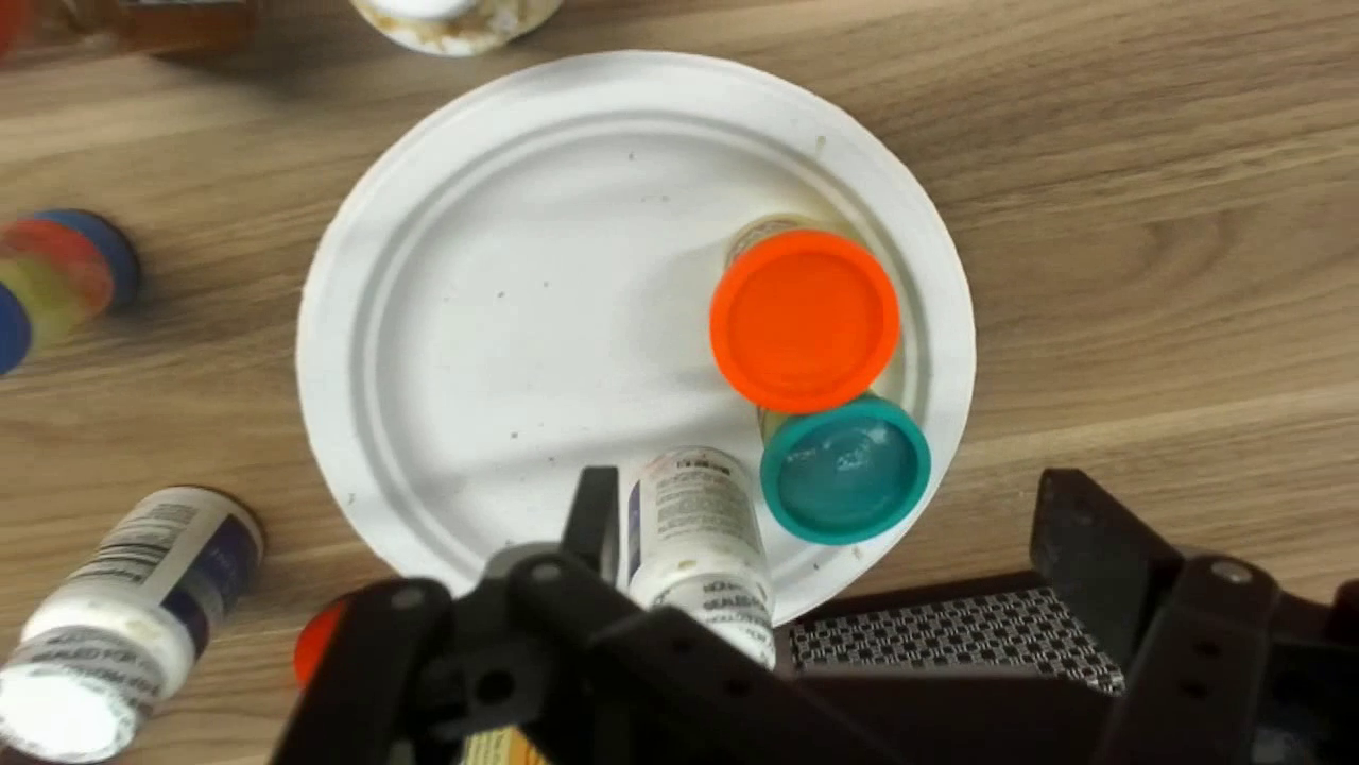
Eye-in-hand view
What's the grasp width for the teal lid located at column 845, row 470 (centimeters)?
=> 5.0 cm.
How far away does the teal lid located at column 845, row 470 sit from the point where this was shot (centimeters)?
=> 23.7 cm.
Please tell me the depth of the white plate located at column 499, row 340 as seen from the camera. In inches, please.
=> 10.2 in.
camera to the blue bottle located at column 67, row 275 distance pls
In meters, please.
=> 0.213 m.
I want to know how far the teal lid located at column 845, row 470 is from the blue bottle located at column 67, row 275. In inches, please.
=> 8.9 in.
